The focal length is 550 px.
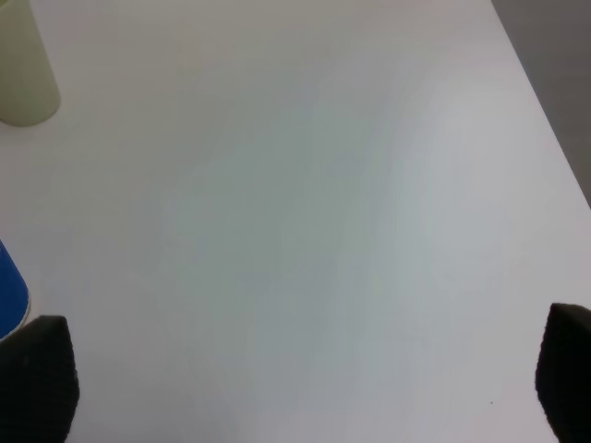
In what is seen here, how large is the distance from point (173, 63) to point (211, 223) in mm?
190

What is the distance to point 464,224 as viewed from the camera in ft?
1.293

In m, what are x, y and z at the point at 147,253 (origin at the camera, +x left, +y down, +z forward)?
(0.099, 0.019, 0.376)

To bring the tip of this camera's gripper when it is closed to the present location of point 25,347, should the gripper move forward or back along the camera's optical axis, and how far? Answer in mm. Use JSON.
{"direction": "back", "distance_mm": 20}

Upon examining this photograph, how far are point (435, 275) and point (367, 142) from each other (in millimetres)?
129

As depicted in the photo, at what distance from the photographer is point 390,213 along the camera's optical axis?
1.310ft

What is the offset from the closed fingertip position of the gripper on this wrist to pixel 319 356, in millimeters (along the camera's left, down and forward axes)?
(-11, 48, 212)

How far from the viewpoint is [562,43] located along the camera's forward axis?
1.000 metres

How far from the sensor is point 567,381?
0.369 feet

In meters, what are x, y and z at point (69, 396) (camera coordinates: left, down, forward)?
(0.046, 0.035, 0.116)

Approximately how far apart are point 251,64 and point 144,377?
0.980ft

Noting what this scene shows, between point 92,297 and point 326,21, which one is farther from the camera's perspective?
point 326,21

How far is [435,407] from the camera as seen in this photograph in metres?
0.315

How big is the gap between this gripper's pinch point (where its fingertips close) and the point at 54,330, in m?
0.053

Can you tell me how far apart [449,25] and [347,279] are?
31.1 centimetres

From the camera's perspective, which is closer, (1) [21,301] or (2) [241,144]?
(1) [21,301]

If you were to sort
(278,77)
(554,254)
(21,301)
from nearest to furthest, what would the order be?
(21,301) → (554,254) → (278,77)

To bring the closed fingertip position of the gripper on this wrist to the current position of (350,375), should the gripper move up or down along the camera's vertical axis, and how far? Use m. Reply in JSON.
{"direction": "down", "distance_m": 0.057}

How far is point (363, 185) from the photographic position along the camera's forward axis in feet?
1.363

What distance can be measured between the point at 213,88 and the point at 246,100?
33 mm

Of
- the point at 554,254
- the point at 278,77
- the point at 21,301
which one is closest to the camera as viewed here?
the point at 21,301

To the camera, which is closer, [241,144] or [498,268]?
[498,268]

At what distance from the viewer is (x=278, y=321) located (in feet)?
1.134

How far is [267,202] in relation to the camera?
1.327 ft

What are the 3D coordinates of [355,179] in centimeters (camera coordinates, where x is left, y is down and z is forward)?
(-4.7, -3.4, 41.9)

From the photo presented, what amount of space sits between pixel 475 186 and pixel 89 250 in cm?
27.9

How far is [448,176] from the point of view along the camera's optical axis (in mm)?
421
